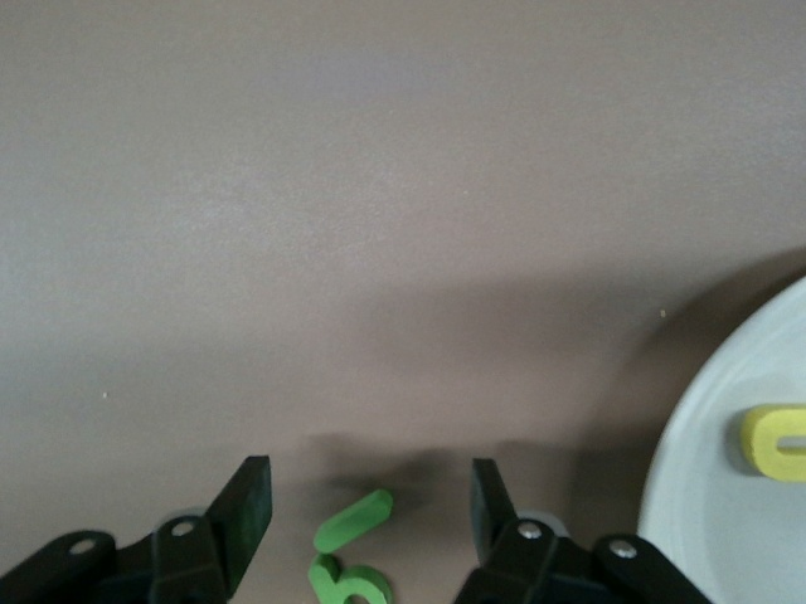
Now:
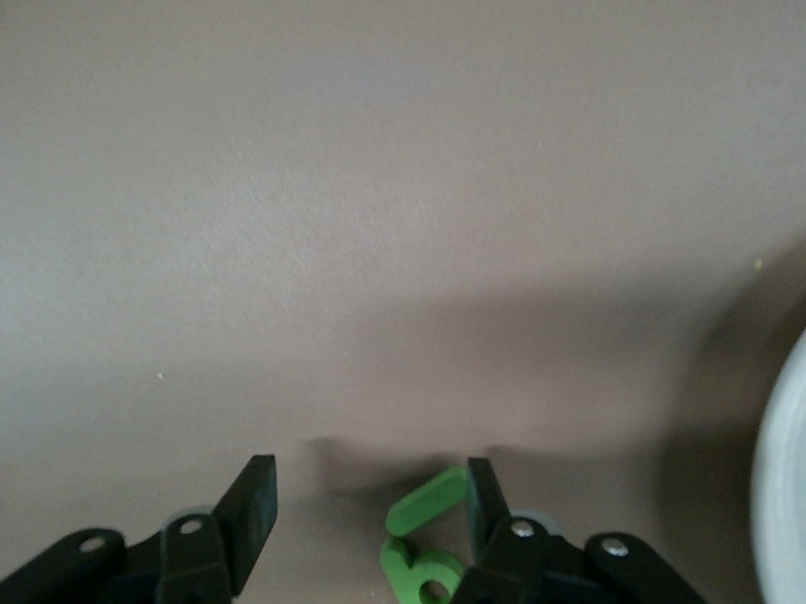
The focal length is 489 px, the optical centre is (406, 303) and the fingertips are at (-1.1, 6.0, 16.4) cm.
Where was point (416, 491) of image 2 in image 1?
[346, 509]
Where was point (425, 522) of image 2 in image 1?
[351, 540]
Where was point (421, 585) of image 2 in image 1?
[345, 598]
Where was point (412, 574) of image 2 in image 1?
[337, 588]
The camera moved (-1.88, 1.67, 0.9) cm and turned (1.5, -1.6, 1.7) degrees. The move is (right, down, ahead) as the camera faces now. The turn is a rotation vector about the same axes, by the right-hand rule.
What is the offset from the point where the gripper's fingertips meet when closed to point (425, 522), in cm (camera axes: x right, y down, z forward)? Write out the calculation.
Match in image 1: (351, 540)
Lens distortion: small
With the camera's turn undone = (351, 540) rotated by (-1.5, 1.6, -1.7) degrees = (371, 557)
Parallax in x = 371 - 425 = -54 px
Pixels from centre = 371 - 406 = -35 px
Depth = (focal length * move right - pixels from centre * move ahead) / parallax = (489 * (-1.88) - (-35) * 0.9) / (-54) = (-919.32 - (-31.5)) / (-54) = -887.82 / (-54) = 16.4 cm
Right of the camera = (x - centre x) * depth / focal length = (425 - 406) * 16.4 / 489 = 0.6 cm
Down from the camera = (y - centre y) * depth / focal length = (522 - 303) * 16.4 / 489 = 7.3 cm
From the fingertips = (right, down, depth) - fingertips = (0.6, 7.3, 16.4) - (-1.1, 6.0, 16.4) = (1.7, 1.3, 0.0) cm
Between the fingers? maybe
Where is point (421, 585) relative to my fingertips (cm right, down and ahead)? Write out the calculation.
Match in image 1: (345, 598)
Lens distortion: small
With the camera's turn undone = (345, 598) rotated by (-1.5, 1.6, -1.7) degrees = (367, 616)
Parallax in x = 367 - 421 = -54 px
Pixels from centre = 367 - 406 = -39 px
Depth = (focal length * move right - pixels from centre * move ahead) / parallax = (489 * (-1.88) - (-39) * 0.9) / (-54) = (-919.32 - (-35.1)) / (-54) = -884.22 / (-54) = 16.4 cm
Right of the camera = (x - centre x) * depth / focal length = (421 - 406) * 16.4 / 489 = 0.5 cm
Down from the camera = (y - centre y) * depth / focal length = (585 - 303) * 16.4 / 489 = 9.5 cm
From the fingertips = (right, down, depth) - fingertips = (0.5, 9.5, 16.4) - (-1.1, 6.0, 16.4) = (1.6, 3.5, 0.0) cm
Between the fingers? no
